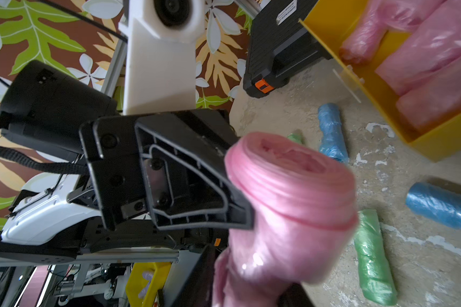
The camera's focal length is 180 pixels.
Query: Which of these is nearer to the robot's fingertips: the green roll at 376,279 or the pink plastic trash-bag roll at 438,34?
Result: pink plastic trash-bag roll
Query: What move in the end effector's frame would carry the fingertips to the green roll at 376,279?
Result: 17.5 cm right; 15.4 cm down; 8.0 cm forward
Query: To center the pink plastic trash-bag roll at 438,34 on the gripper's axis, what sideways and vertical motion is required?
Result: 14.5 cm right; 10.1 cm up
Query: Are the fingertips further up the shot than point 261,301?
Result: yes
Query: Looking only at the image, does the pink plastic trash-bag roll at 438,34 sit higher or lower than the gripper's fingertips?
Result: higher
